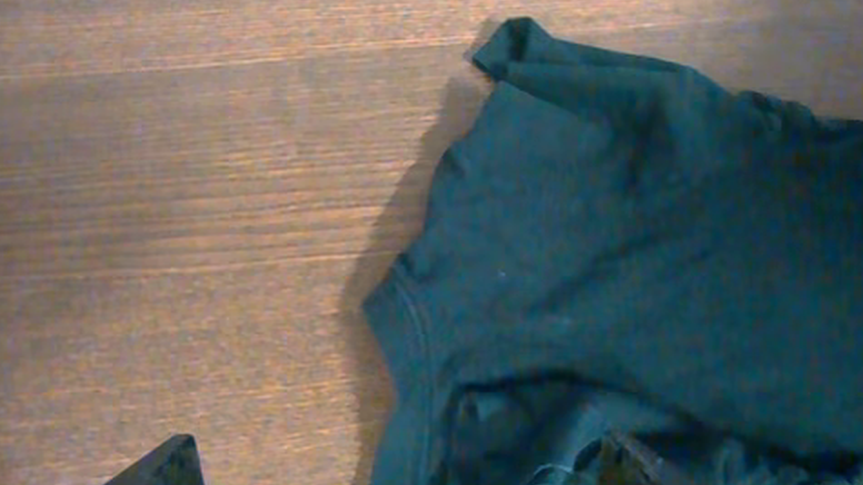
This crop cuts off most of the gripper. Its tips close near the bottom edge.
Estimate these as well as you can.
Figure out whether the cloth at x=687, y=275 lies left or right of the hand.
Right.
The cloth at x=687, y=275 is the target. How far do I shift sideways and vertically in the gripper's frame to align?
12.9 cm right / 5.4 cm down.
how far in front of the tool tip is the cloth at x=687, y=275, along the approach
16.7 cm.
